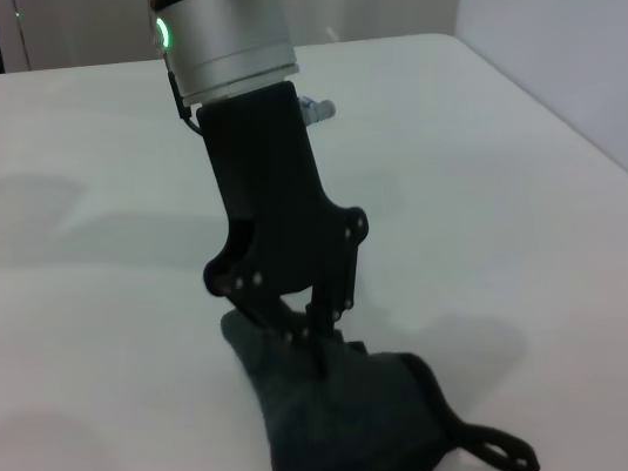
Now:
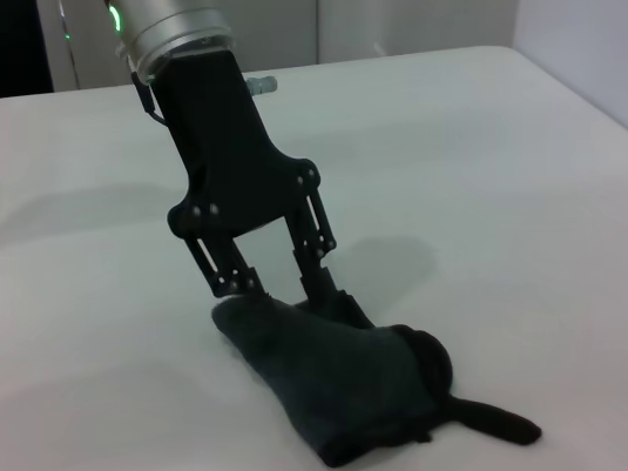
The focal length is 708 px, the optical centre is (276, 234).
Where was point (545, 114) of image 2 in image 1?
[484, 103]
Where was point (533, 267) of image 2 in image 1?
[466, 250]
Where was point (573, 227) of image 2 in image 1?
[505, 212]
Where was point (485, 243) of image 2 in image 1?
[422, 228]
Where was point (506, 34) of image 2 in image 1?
[449, 22]
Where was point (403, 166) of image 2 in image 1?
[347, 152]
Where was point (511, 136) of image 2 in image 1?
[451, 124]
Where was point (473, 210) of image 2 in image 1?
[412, 196]
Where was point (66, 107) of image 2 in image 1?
[13, 90]
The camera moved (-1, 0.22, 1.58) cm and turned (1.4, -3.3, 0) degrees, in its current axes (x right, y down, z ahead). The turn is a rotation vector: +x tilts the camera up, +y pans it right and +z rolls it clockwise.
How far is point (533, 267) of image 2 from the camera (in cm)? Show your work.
Same point in image 1: (466, 250)
Lens distortion: small
Without the rotation = (466, 250) rotated by (-1.4, 3.3, 0) degrees = (511, 268)
Parallax in x = 511 - 533 = -22 px
Pixels from centre = 511 - 276 = 235 px
Depth = (focal length · move right - pixels from centre · move ahead) / parallax = (708 · (-1) - 235 · 1.58) / (-22) = (-708 - 371.3) / (-22) = -1079.3 / (-22) = 49.1 cm
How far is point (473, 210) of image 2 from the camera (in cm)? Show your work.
Same point in image 1: (412, 196)
Lens distortion: small
Without the rotation = (412, 196) rotated by (-1.4, 3.3, 0) degrees = (455, 213)
Parallax in x = 455 - 473 = -18 px
Pixels from centre = 455 - 276 = 179 px
Depth = (focal length · move right - pixels from centre · move ahead) / parallax = (708 · (-1) - 179 · 1.58) / (-18) = (-708 - 282.82) / (-18) = -990.82 / (-18) = 55.0 cm
